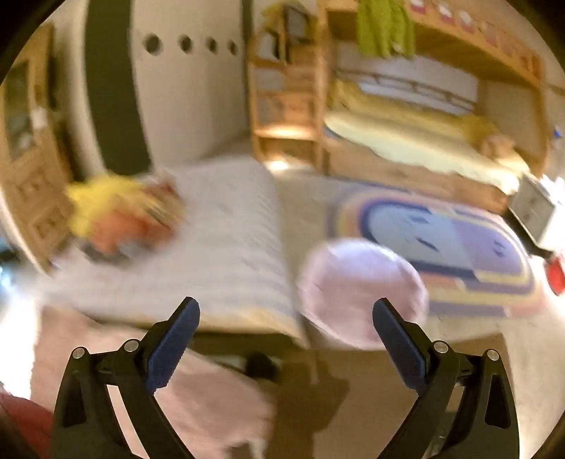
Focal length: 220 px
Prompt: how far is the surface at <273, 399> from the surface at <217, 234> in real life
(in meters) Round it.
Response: Around 0.25 meters.

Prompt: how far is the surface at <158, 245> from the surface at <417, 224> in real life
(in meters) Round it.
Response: Around 1.13 meters.

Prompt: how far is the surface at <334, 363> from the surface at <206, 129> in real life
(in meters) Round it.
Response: Around 2.02 meters.

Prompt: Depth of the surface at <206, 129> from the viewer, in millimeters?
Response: It's roughly 1705 millimeters from the lens.

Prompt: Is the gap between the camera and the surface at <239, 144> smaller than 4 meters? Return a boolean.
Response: True

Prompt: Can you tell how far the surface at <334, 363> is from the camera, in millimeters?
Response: It's roughly 274 millimeters from the lens.

